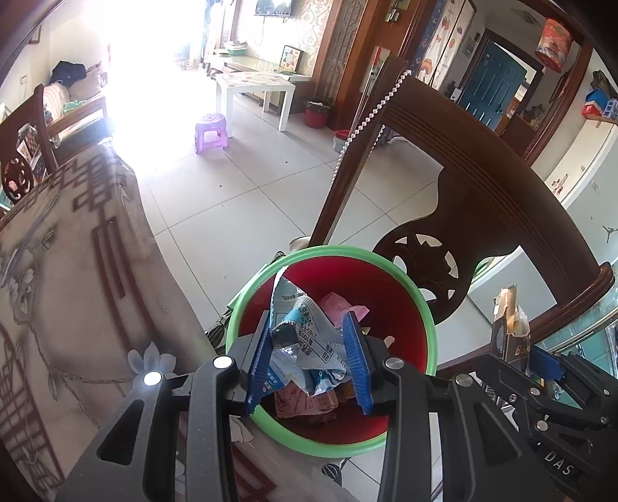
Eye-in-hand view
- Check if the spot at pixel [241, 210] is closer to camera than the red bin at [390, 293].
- No
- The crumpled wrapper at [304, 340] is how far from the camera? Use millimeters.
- 110 mm, roughly.
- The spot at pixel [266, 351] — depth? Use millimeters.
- Estimated at 92 mm.
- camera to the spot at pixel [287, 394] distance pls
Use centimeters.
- About 27.2 cm.
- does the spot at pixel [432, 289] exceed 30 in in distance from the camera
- No
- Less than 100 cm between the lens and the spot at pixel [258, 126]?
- No
